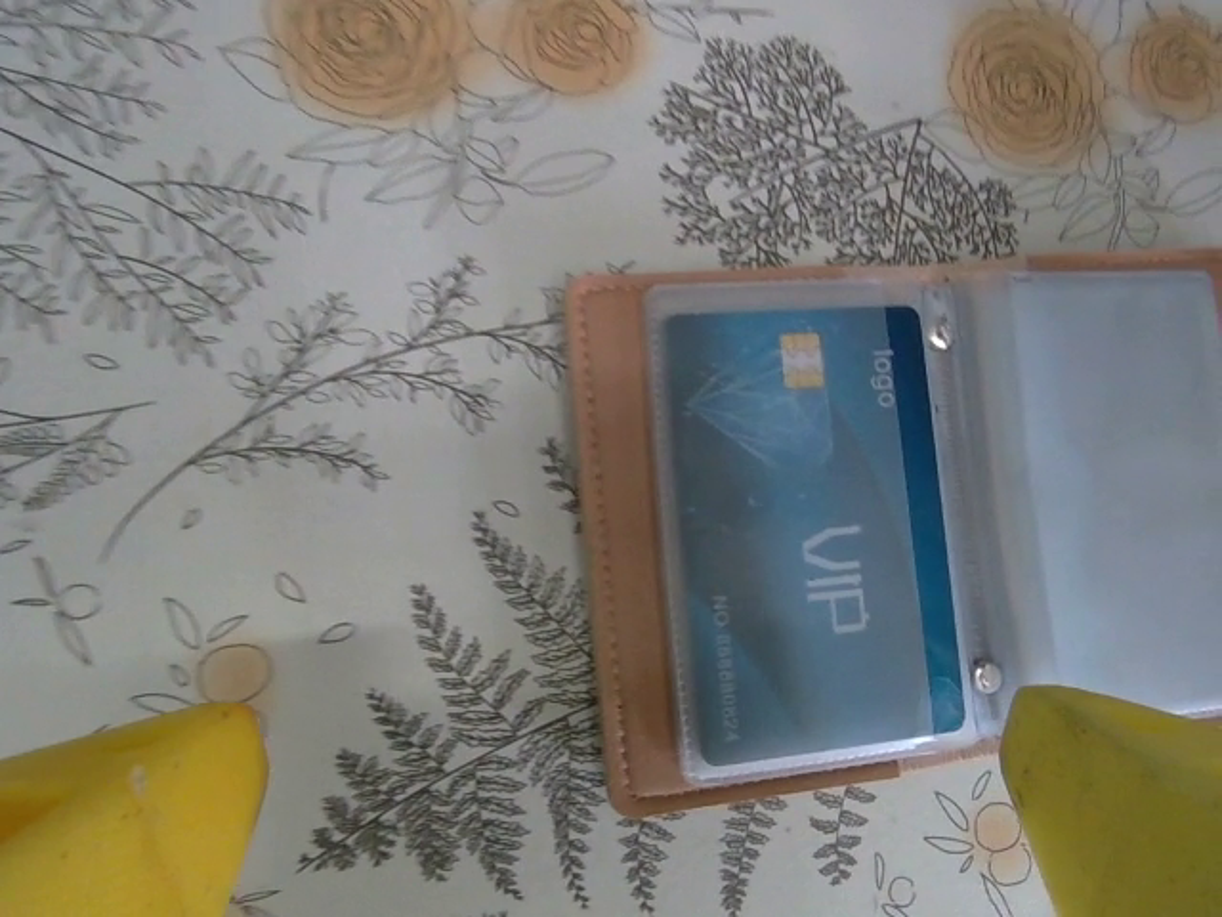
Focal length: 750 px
Q: I'm about to grab the blue card at [816, 635]. How wide is it? No need to be exact.
A: 5 cm
Q: Find the distance between the card holder at [999, 425] and the camera. No need to be exact.
A: 16 cm
Q: Roughly how long would you say the blue card at [816, 635] is? No need to be exact.
A: 9 cm
